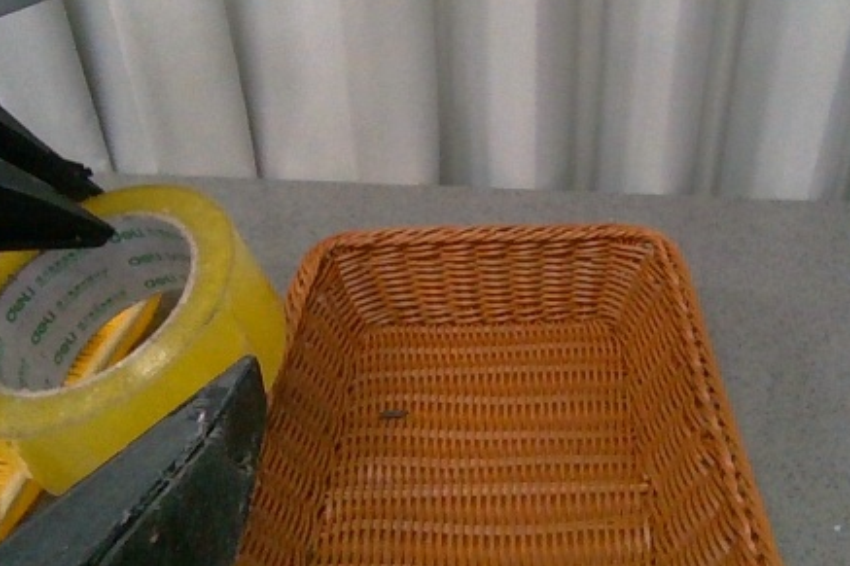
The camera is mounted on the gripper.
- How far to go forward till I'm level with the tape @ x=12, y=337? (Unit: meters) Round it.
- Around 0.15 m to go.
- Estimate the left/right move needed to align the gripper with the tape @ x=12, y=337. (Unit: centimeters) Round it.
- My estimate is 19 cm left.
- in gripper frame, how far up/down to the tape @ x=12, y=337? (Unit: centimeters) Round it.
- It's 12 cm down in the gripper's frame.
